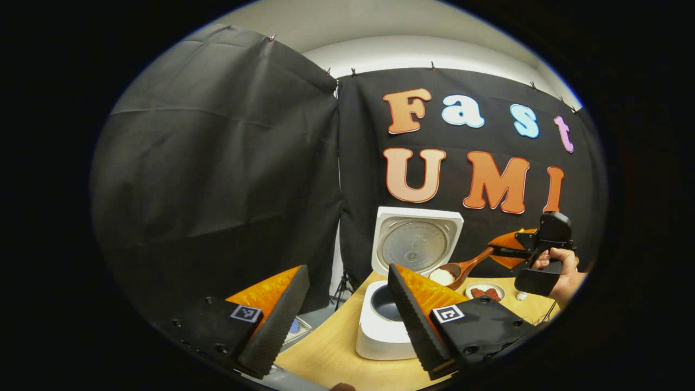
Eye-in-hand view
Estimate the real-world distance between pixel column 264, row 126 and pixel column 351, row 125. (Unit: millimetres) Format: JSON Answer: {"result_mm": 630}
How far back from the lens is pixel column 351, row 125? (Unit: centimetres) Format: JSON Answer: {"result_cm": 104}
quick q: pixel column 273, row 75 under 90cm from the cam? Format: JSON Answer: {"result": true}
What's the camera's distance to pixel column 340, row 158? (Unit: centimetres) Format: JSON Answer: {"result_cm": 108}
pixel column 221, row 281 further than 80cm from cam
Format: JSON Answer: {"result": false}
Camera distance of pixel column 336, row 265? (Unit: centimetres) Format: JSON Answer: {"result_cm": 125}
